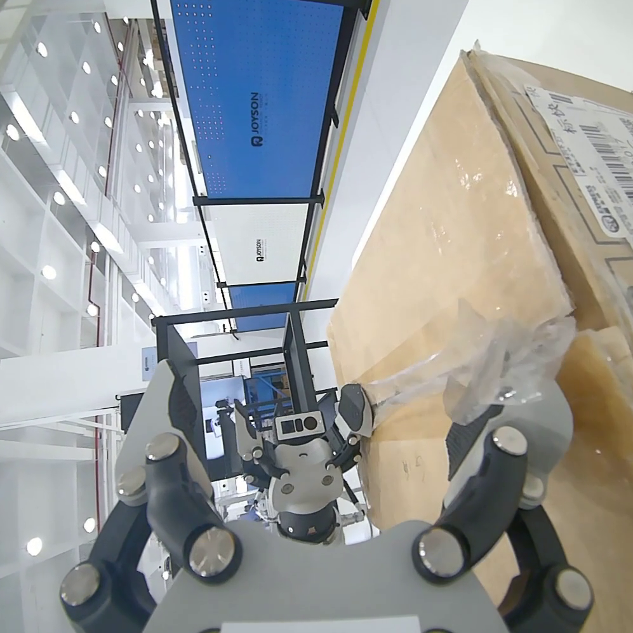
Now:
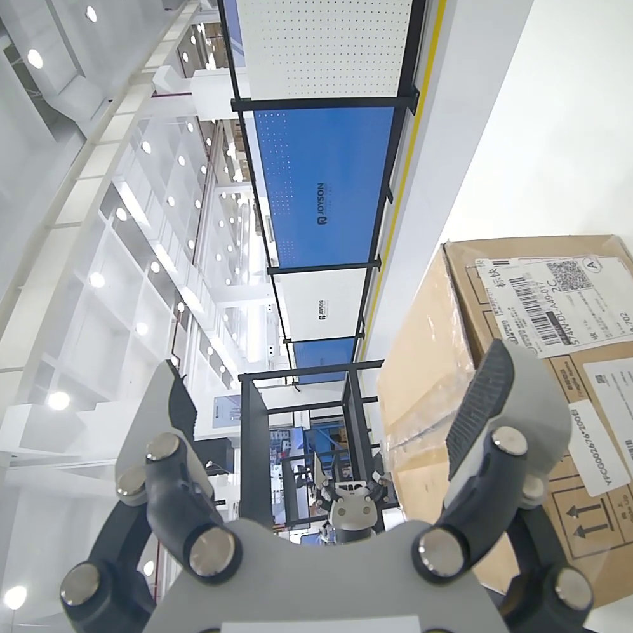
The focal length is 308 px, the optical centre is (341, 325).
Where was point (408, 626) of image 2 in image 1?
on the gripper
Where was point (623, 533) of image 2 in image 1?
out of view
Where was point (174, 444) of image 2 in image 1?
on the gripper
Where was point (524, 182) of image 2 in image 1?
[545, 35]
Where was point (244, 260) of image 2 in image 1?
[168, 193]
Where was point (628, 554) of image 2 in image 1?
out of view
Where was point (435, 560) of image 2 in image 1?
on the gripper
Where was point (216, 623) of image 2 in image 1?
on the gripper
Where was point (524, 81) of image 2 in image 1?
out of view
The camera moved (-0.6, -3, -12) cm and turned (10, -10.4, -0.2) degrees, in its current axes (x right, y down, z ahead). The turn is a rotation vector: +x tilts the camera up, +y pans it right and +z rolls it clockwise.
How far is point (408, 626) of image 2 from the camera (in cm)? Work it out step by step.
In image 1: it moves with the camera, so can't triangulate
Depth by eye ≈ 4.8 cm
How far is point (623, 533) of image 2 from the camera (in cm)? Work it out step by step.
In image 1: out of view, so can't triangulate
Depth by eye ≈ 15.4 cm
